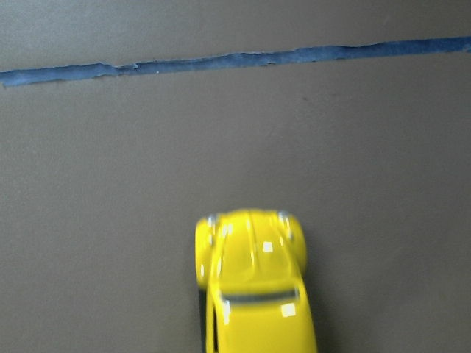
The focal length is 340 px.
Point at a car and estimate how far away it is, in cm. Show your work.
Pixel: (251, 257)
Endpoints: (199, 287), (302, 279)
Apparent size = √((302 - 199)² + (287 - 279)²) = 103 px
True size ≈ 4.3 cm
Distance = focal length · true size / apparent size = 340 · 4.3 / 103 = 14.2 cm
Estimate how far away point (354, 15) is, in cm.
20.9
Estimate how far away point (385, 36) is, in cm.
20.7
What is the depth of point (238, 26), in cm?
20.0
